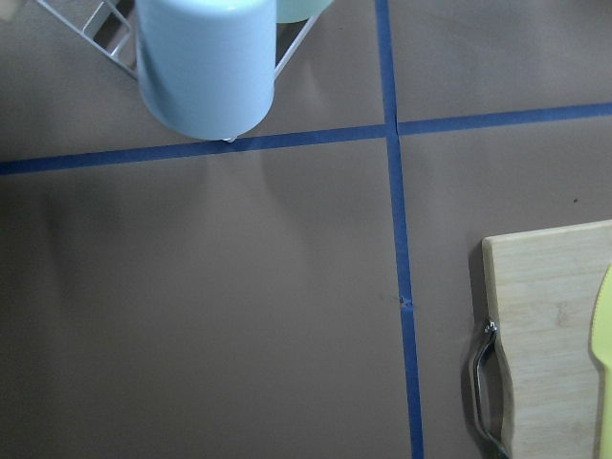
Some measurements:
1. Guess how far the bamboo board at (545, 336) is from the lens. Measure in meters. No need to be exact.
roughly 0.33m
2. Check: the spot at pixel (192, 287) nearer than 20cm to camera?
nope
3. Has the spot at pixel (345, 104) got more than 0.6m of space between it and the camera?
nope
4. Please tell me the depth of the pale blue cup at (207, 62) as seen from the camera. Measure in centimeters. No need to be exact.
roughly 20cm
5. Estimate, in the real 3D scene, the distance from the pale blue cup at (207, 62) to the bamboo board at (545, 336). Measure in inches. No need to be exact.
roughly 12in
